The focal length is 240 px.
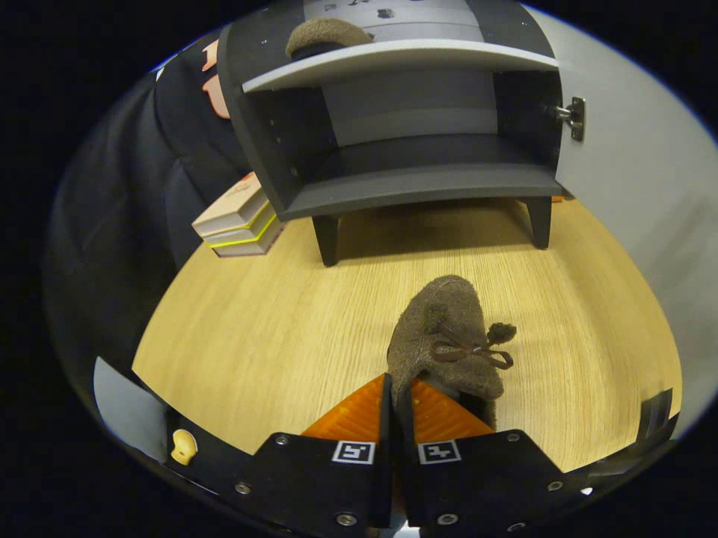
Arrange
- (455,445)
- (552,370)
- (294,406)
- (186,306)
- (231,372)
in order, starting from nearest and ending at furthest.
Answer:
(455,445)
(552,370)
(294,406)
(231,372)
(186,306)

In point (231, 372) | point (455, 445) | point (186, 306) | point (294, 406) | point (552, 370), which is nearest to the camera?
point (455, 445)

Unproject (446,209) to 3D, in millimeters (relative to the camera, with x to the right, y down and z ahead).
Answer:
(146, -119, 391)

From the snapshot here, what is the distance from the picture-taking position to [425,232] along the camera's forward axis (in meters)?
0.355

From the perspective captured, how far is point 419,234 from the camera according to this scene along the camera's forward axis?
35.6 centimetres

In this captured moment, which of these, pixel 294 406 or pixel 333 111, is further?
pixel 333 111

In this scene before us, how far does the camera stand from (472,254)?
299mm

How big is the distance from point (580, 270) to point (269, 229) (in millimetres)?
503

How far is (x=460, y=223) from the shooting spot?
356 mm

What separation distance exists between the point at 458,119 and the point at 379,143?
161mm

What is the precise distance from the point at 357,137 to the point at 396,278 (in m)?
0.332

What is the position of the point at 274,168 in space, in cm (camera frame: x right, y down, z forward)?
(-10.2, -13.3, 25.3)

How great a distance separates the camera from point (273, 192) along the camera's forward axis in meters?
0.255

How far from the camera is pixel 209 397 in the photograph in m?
0.222

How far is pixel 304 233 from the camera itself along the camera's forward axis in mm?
439

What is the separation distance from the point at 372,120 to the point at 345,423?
19.54 inches

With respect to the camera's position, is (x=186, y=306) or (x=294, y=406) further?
(x=186, y=306)

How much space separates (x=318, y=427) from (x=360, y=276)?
0.245 meters

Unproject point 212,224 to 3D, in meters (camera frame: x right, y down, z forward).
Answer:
(-0.274, -0.095, 0.388)

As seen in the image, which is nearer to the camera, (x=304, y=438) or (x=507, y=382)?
(x=304, y=438)

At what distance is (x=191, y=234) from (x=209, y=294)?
0.608 meters

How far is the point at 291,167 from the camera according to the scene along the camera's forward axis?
28.6 centimetres

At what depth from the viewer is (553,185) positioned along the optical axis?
18.3 centimetres
